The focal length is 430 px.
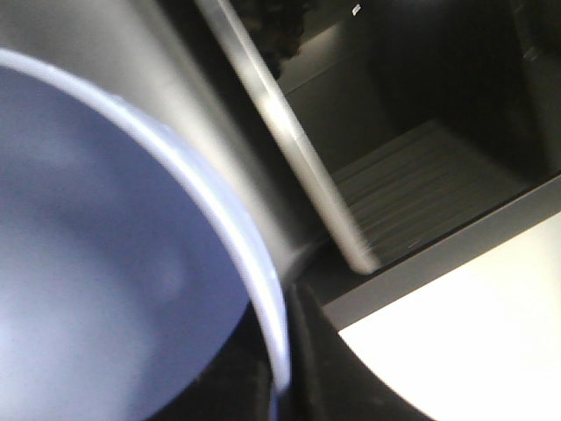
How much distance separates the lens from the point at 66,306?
15.9 cm

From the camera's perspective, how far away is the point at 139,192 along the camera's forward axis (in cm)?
14.2

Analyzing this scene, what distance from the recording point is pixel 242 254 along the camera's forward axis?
3.44 inches

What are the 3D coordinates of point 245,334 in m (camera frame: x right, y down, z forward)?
(-0.008, 0.027, 0.088)

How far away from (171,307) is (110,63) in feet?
0.666

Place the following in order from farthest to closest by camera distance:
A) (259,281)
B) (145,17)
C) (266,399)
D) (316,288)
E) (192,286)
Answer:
(316,288), (145,17), (192,286), (259,281), (266,399)

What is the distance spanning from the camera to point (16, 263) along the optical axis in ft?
0.511

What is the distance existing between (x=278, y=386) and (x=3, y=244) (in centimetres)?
12.2

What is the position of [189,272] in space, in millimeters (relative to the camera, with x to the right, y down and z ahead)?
(-32, 24, 146)

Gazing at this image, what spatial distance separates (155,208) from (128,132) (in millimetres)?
54

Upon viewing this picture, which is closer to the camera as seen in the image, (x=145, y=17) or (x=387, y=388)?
(x=387, y=388)

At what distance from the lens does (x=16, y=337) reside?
157mm

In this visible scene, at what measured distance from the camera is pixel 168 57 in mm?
304

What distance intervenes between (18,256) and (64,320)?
0.093 ft

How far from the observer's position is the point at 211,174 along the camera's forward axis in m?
0.102

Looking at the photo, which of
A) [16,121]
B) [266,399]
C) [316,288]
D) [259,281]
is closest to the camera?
[266,399]

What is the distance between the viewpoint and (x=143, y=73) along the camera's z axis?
299 mm

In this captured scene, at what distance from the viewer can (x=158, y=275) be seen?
152 mm

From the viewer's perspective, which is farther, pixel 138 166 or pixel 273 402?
pixel 138 166

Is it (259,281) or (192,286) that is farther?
(192,286)

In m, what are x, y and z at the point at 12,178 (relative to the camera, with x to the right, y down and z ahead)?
(-0.089, -0.008, 0.143)

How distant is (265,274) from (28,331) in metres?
0.116

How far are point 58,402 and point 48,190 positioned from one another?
74mm
